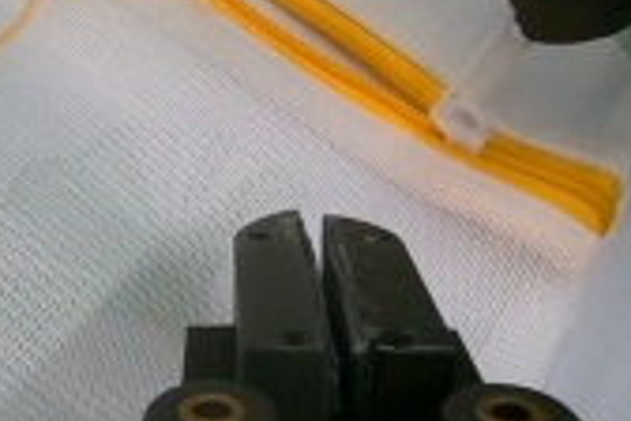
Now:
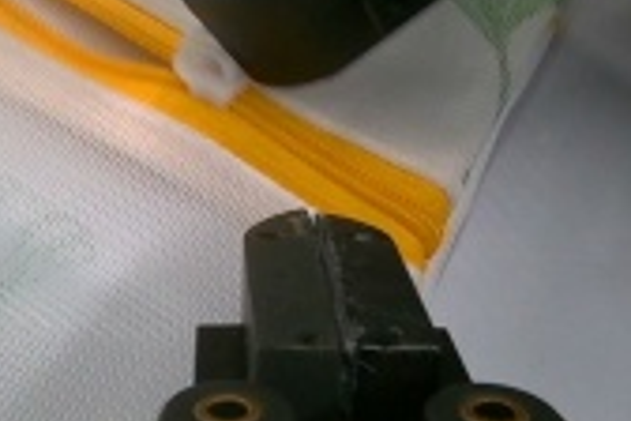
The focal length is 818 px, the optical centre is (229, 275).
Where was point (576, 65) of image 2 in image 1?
out of view
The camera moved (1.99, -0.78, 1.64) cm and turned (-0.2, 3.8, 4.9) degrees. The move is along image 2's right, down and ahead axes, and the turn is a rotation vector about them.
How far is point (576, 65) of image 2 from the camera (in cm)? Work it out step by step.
In image 1: out of view, so can't triangulate
Depth by eye ≈ 15.3 cm
